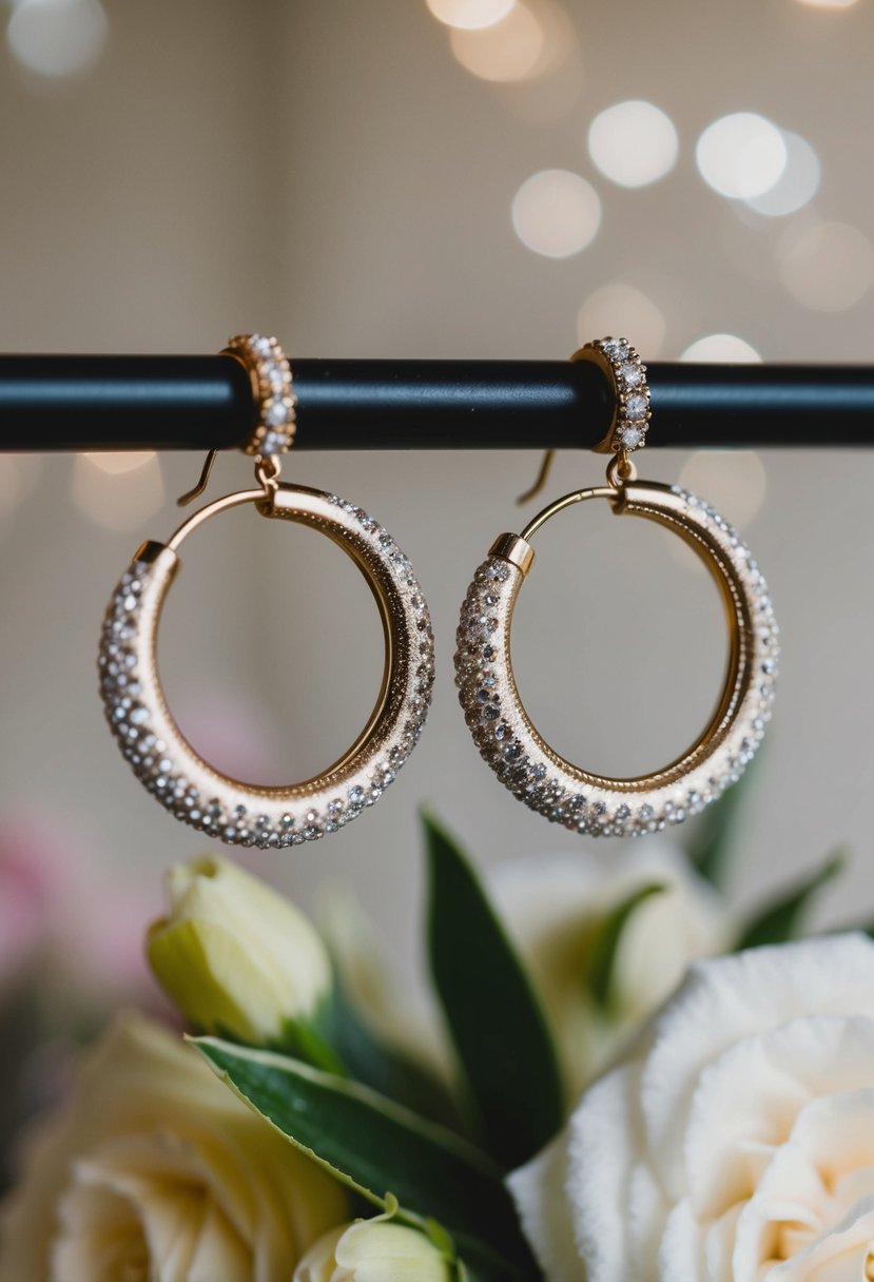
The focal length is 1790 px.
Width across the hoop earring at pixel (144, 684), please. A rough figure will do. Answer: 3 centimeters
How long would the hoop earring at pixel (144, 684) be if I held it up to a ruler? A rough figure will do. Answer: 4 centimeters
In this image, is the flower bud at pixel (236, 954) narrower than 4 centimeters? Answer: yes
